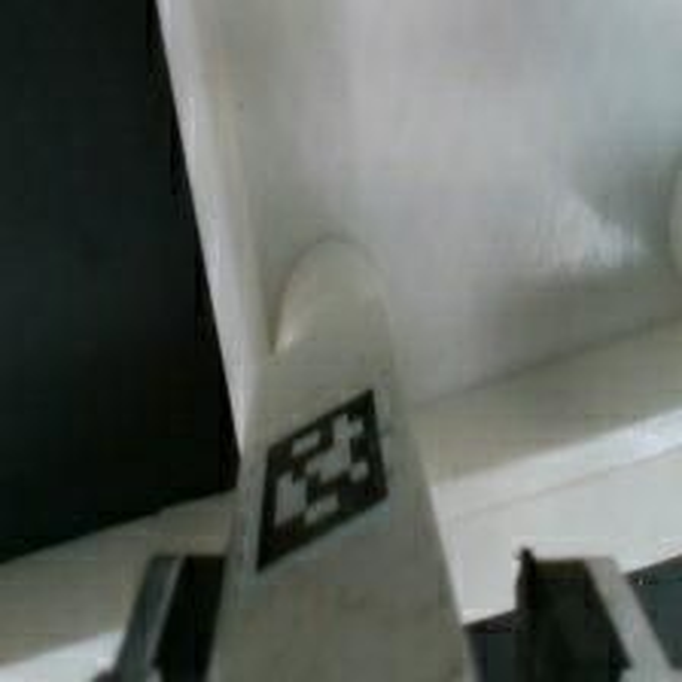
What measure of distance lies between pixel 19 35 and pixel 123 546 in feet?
0.283

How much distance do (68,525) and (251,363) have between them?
3.26 inches

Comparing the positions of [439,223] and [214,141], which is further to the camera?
[439,223]

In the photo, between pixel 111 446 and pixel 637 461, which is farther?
pixel 111 446

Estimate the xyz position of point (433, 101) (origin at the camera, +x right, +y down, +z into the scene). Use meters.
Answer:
(0.024, -0.036, 0.131)

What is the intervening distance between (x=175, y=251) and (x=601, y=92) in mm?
121

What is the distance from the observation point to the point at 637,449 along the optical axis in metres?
0.127

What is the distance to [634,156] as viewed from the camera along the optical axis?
0.137 meters

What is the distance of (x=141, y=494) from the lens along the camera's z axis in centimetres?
15.5

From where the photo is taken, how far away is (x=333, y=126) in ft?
0.429

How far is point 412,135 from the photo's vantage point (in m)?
0.132

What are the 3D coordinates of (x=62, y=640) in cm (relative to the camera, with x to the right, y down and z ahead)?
(-7.8, 4.7, 13.3)

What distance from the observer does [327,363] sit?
0.333 feet

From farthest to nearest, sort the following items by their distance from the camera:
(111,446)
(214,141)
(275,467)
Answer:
(111,446) > (214,141) > (275,467)

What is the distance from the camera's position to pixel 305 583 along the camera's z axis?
6.7cm

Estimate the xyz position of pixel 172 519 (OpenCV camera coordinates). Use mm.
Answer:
(-56, 33, 154)

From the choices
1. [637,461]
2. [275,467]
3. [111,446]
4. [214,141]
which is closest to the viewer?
[275,467]

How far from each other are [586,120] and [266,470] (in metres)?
0.105

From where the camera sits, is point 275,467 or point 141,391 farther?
point 141,391

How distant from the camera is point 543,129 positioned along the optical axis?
134mm

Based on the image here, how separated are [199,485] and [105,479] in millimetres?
29

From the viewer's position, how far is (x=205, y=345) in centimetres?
14.4

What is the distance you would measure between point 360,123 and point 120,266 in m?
0.072
